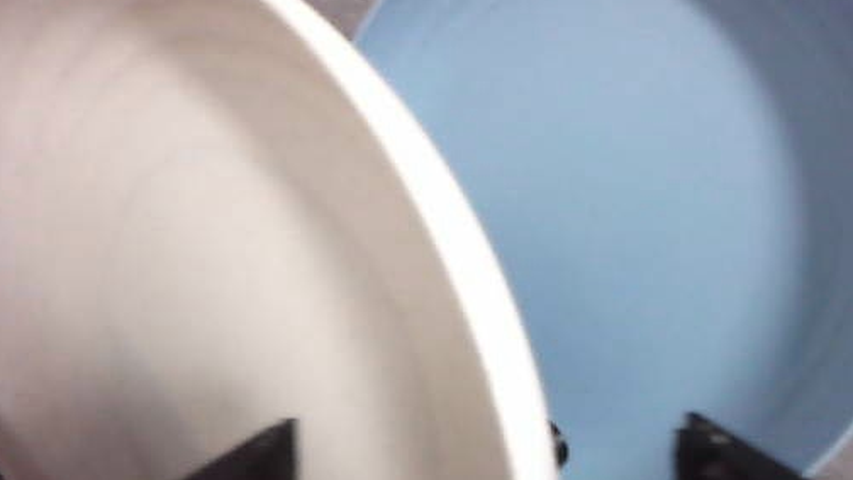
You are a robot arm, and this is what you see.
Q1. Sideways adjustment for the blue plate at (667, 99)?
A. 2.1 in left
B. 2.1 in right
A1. B.

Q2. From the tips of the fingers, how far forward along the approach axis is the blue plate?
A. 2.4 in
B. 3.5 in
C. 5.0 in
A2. C.

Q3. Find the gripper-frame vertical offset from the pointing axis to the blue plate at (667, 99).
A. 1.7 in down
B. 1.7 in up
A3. B.

